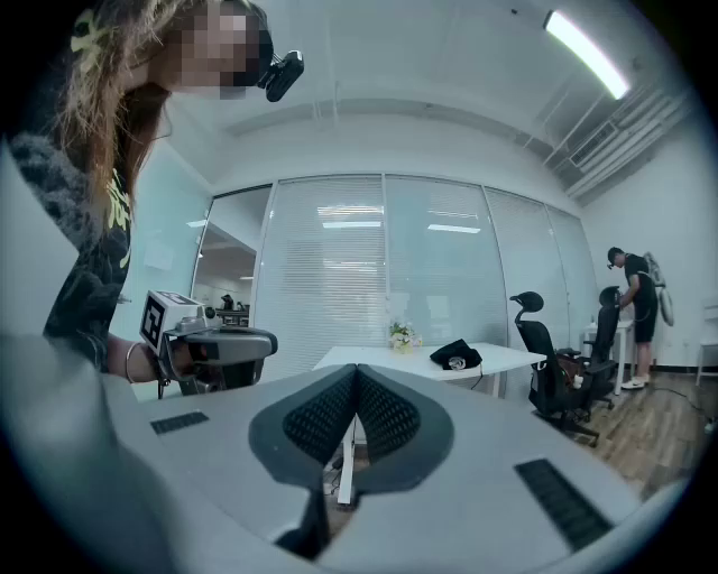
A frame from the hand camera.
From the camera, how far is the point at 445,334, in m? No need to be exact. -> 1.21 m
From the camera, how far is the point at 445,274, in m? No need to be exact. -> 1.30 m
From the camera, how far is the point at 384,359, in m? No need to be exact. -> 0.86 m
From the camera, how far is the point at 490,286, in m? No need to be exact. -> 1.27 m
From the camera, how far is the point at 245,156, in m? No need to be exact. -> 1.63 m
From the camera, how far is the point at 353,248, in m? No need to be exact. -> 1.37 m
